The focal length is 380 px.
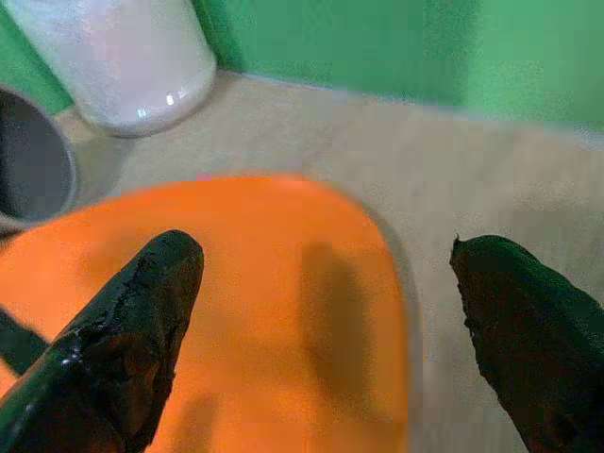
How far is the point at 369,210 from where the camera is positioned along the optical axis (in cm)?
19.7

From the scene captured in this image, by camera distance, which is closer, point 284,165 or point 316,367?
point 316,367

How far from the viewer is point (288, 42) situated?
0.266 meters

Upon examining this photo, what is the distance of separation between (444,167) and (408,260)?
63 millimetres

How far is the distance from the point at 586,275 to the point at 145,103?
26.9cm

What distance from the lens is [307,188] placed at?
0.710 feet

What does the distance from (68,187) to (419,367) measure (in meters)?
0.247

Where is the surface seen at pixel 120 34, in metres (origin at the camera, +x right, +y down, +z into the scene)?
(-0.110, -0.116, 0.236)

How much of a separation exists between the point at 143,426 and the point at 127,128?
0.847ft

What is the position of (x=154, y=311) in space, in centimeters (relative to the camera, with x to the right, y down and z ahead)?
(-2.6, 1.6, 7.0)

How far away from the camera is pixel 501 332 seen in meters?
0.079

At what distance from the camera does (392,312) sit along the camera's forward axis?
15.7 cm

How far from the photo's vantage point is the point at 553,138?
0.643 ft

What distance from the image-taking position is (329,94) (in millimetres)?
272

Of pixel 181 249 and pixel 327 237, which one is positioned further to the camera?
pixel 327 237

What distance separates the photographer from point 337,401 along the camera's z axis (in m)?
0.139

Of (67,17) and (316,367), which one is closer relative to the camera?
(316,367)
